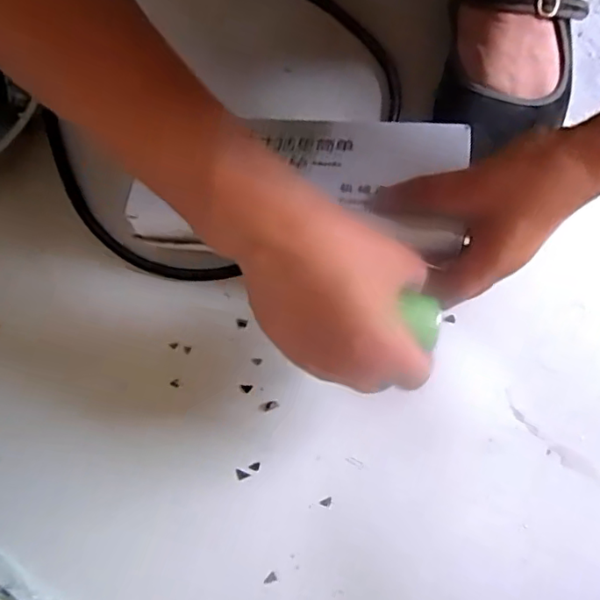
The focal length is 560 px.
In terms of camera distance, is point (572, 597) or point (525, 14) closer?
point (572, 597)

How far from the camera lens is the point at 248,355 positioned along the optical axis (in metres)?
0.415

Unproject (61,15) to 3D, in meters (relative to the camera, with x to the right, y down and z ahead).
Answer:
(-0.092, -0.110, 0.231)

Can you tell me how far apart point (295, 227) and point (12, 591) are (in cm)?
32.0

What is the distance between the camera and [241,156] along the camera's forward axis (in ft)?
0.796

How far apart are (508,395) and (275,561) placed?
20.5 cm

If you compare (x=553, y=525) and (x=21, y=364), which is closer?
(x=553, y=525)

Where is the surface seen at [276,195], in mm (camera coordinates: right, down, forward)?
(-10, -45, 248)

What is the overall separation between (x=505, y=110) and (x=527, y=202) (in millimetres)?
150

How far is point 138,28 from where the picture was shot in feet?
0.786

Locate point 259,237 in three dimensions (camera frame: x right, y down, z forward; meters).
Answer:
(-0.017, -0.027, 0.249)

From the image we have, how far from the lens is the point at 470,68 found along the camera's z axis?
0.419m

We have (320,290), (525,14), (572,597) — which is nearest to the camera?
(320,290)

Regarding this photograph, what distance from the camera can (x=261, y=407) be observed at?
1.328 feet

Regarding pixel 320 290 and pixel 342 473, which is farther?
pixel 342 473

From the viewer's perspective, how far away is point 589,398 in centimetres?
40.6

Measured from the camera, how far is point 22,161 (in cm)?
45.1

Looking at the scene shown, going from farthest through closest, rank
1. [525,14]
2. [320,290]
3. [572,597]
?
[525,14]
[572,597]
[320,290]

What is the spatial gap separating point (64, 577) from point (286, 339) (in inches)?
9.55

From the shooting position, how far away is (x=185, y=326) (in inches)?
16.54

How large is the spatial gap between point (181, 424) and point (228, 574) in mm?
108

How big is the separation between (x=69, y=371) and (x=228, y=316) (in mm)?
121

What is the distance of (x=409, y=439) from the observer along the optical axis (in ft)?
1.311
